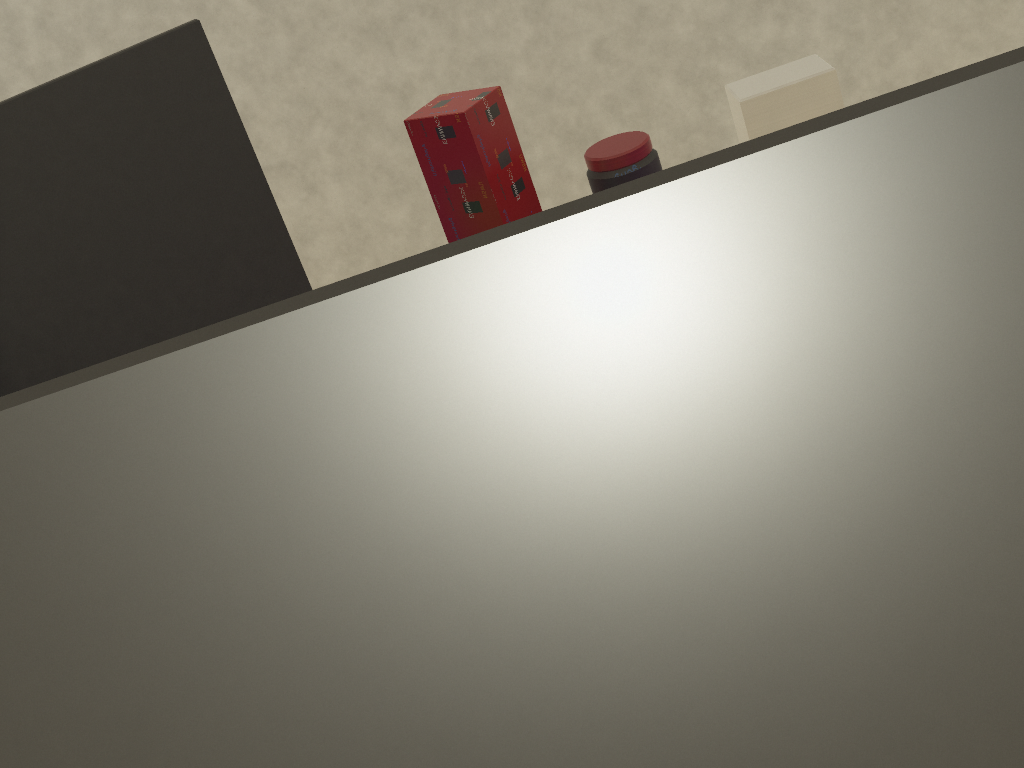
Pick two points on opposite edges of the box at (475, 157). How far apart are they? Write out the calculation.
Real span ≈ 9.8 cm
Opposite edges: (424, 175), (519, 143)
Apparent span = √((519 - 424)² + (175 - 143)²) = 100 px
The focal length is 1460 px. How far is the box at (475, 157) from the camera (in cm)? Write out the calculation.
Distance from the camera = focal length × real span / apparent span = 1460 × 9.8 / 100 = 143.1 cm
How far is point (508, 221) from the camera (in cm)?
140.9
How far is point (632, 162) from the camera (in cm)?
140.3
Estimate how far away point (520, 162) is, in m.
1.424
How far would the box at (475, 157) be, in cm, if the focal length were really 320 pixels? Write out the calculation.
Distance from the camera = focal length × real span / apparent span = 320 × 9.8 / 100 = 31.4 cm
